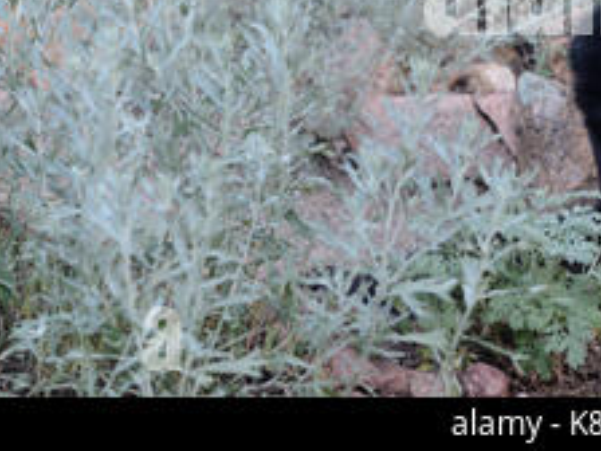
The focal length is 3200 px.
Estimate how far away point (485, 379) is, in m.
5.377
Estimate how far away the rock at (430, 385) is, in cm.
530.1
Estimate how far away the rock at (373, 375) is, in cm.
532.0
